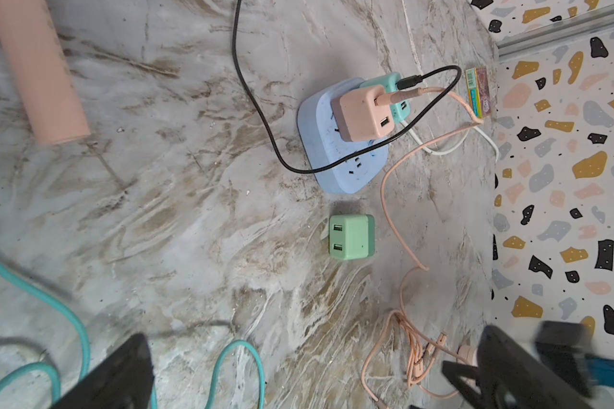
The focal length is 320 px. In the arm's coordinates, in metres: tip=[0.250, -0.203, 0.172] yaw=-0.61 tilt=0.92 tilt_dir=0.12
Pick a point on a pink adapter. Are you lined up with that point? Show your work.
Pink adapter: at (356, 115)
Spot straight below the gripper: (134, 266)
Gap right in the image ≈ 0.153 m
Gap up in the image ≈ 0.107 m
Image right, in the arm's axes = (cos(yaw), sin(yaw)) = (cos(-0.61), sin(-0.61)) = (0.820, -0.573)
Image up, in the arm's axes = (-sin(yaw), cos(yaw)) = (0.573, 0.820)
Move = gap right × image right + gap up × image up = 0.153 × (0.820, -0.573) + 0.107 × (0.573, 0.820) = (0.187, 0.000) m
Goal = tip + move = (0.250, -0.203) + (0.187, 0.000) = (0.437, -0.203) m
Distance to move = √(0.187² + 0.000²) = 0.187 m
Lined up (within 0.02 m)? 0.187 ≥ 0.02, so no
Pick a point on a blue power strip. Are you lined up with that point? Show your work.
Blue power strip: at (347, 173)
Spot straight below the gripper: (134, 266)
Gap right in the image ≈ 0.173 m
Gap up in the image ≈ 0.063 m
Image right, in the arm's axes = (cos(yaw), sin(yaw)) = (cos(-0.61), sin(-0.61)) = (0.820, -0.573)
Image up, in the arm's axes = (-sin(yaw), cos(yaw)) = (0.573, 0.820)
Move = gap right × image right + gap up × image up = 0.173 × (0.820, -0.573) + 0.063 × (0.573, 0.820) = (0.178, -0.047) m
Goal = tip + move = (0.250, -0.203) + (0.178, -0.047) = (0.428, -0.250) m
Distance to move = √(0.178² + (-0.047)²) = 0.184 m
Lined up (within 0.02 m)? 0.184 ≥ 0.02, so no
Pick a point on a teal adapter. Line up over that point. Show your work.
Teal adapter: at (390, 82)
Spot straight below the gripper: (134, 266)
Gap right in the image ≈ 0.178 m
Gap up in the image ≈ 0.137 m
Image right, in the arm's axes = (cos(yaw), sin(yaw)) = (cos(-0.61), sin(-0.61)) = (0.820, -0.573)
Image up, in the arm's axes = (-sin(yaw), cos(yaw)) = (0.573, 0.820)
Move = gap right × image right + gap up × image up = 0.178 × (0.820, -0.573) + 0.137 × (0.573, 0.820) = (0.224, 0.010) m
Goal = tip + move = (0.250, -0.203) + (0.224, 0.010) = (0.474, -0.193) m
Distance to move = √(0.224² + 0.010²) = 0.224 m
Lined up to begin with (within 0.02 m)? 0.224 ≥ 0.02, so no
